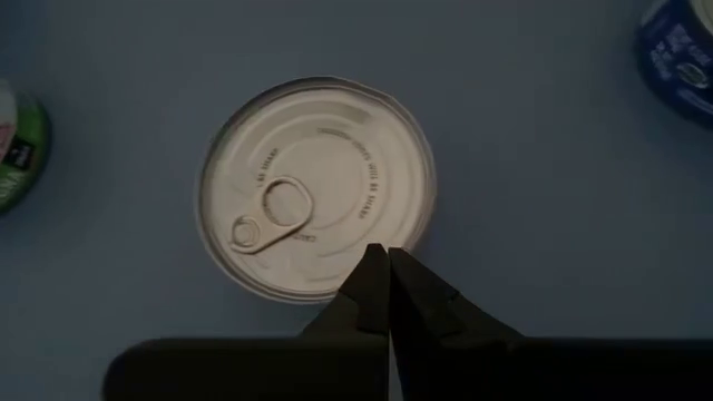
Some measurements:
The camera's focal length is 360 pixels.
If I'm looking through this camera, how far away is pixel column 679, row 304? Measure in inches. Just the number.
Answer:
5.3
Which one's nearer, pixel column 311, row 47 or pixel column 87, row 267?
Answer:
pixel column 87, row 267
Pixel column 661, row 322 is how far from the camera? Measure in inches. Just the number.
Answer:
5.3
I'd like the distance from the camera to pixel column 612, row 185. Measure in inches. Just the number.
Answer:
6.0
